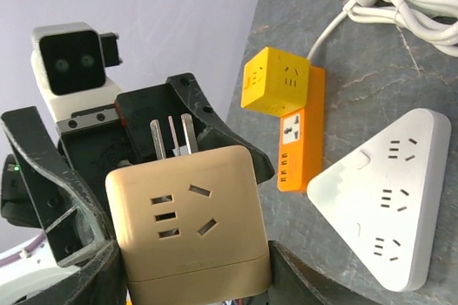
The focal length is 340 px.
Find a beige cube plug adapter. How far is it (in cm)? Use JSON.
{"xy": [186, 211], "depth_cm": 12.3}
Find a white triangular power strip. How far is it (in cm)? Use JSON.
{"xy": [378, 196], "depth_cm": 29.1}
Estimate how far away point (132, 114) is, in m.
0.245
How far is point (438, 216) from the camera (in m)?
0.280
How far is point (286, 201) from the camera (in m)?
0.482
